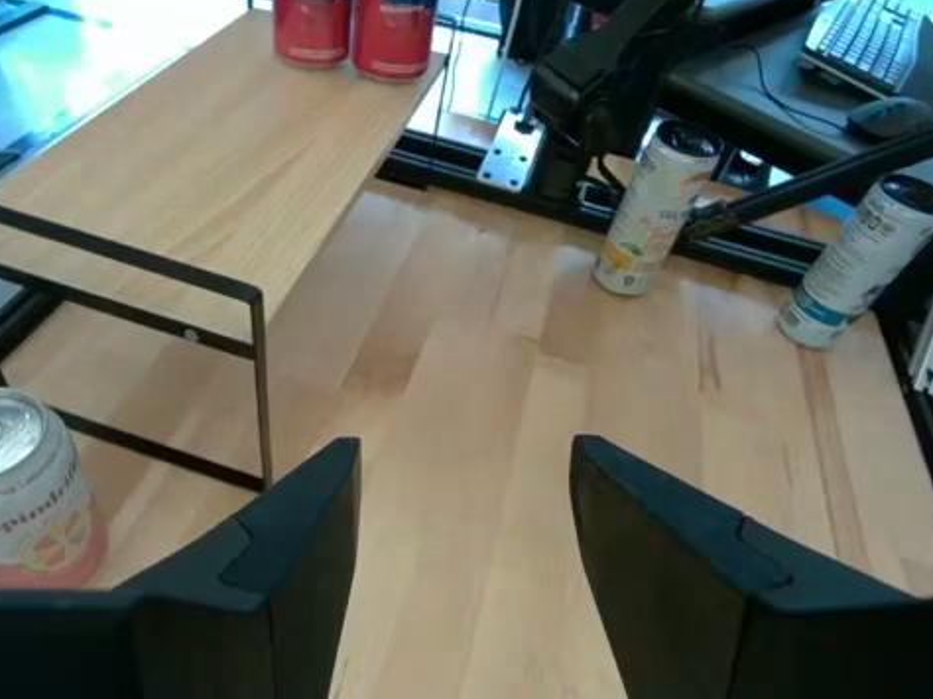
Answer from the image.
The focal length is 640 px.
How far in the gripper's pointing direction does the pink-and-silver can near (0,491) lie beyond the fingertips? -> ~14.9 cm
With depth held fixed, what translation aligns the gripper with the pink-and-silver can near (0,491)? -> 19.1 cm to the left / 10.1 cm down
